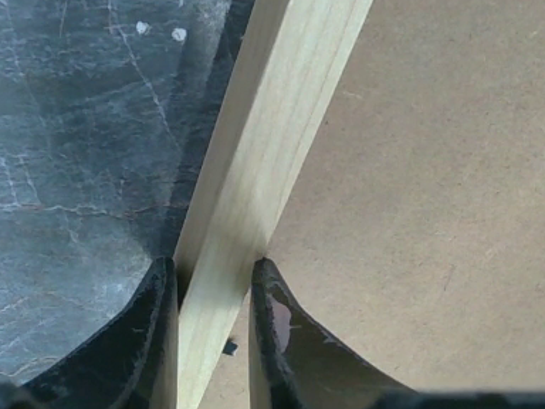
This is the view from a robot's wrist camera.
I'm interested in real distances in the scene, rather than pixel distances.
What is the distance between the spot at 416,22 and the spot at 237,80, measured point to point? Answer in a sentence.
As the crow flies, the spot at 416,22 to the spot at 237,80 is 3.8 cm.

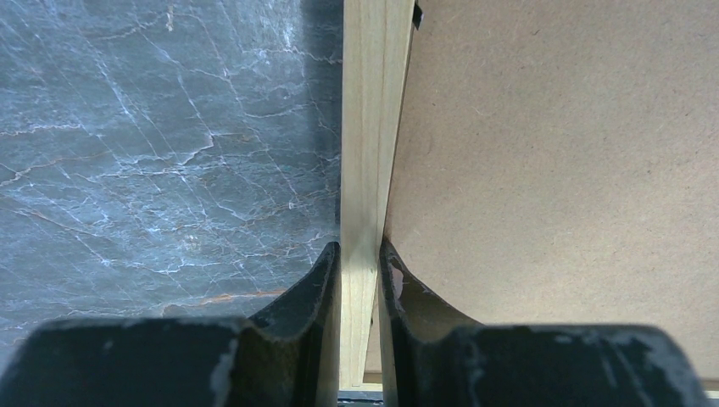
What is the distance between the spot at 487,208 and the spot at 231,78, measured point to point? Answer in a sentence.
As the crow flies, the spot at 487,208 to the spot at 231,78 is 9.4 cm.

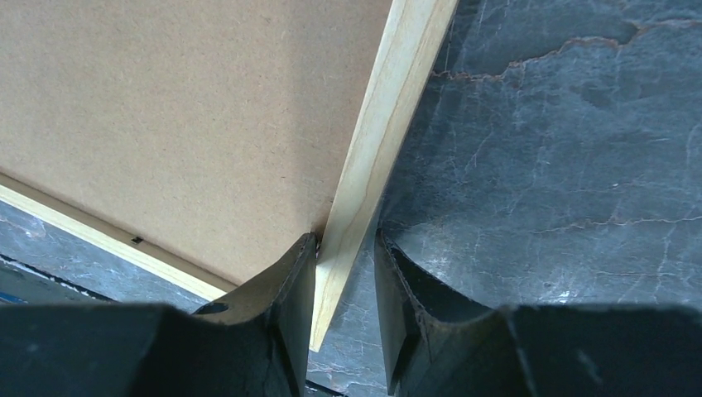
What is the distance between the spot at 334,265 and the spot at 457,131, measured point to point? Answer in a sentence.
As the crow flies, the spot at 334,265 to the spot at 457,131 is 7.6 cm.

